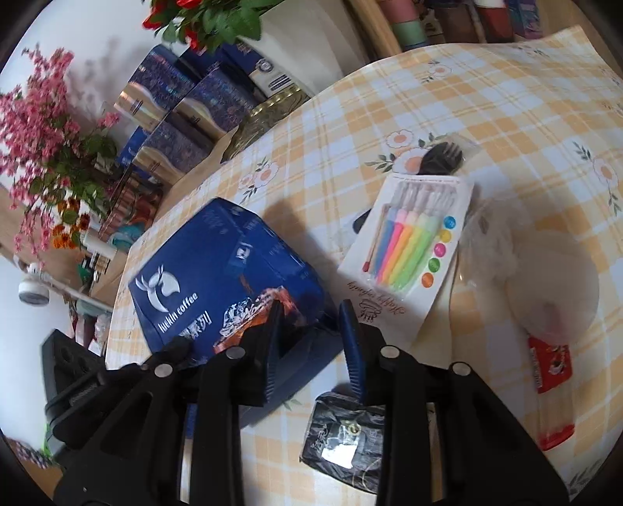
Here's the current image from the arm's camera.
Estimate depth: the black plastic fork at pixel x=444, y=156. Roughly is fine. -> About 15 centimetres.
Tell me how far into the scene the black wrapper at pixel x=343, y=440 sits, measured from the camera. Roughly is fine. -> About 9 centimetres.
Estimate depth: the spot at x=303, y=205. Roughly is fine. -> About 21 centimetres.
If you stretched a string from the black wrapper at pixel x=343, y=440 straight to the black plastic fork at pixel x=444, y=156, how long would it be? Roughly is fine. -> About 20 centimetres.
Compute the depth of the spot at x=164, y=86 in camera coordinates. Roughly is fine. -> About 40 centimetres.
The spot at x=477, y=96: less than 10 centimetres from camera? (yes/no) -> No.
